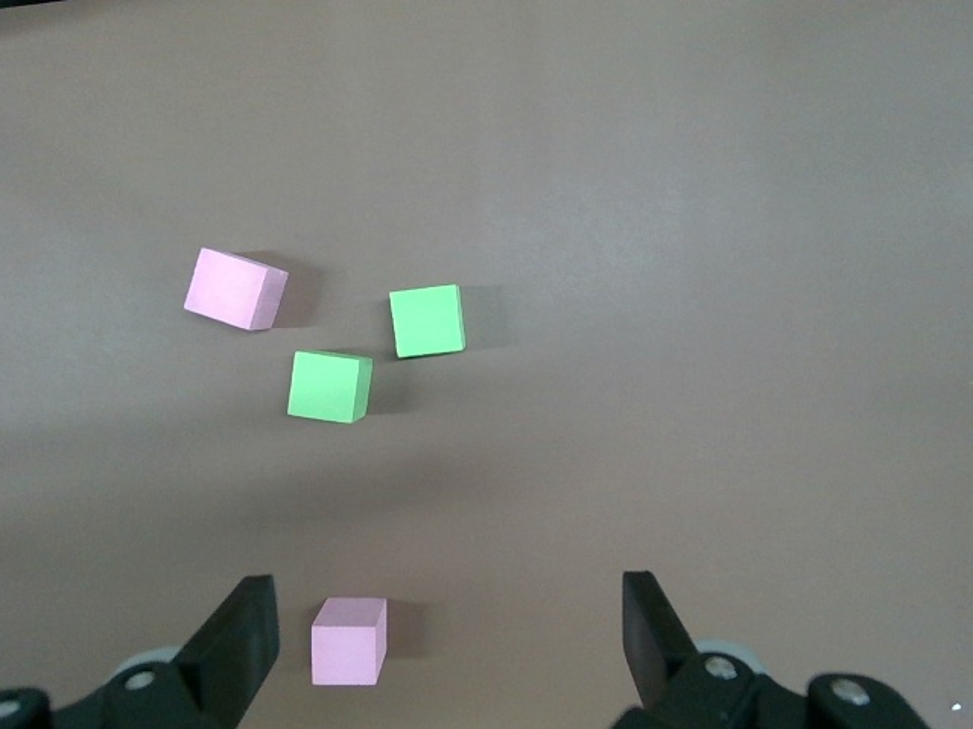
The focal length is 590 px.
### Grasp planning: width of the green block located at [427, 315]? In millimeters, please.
around 60 millimetres

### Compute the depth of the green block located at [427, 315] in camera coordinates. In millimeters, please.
around 527 millimetres

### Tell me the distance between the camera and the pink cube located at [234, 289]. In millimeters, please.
around 528 millimetres

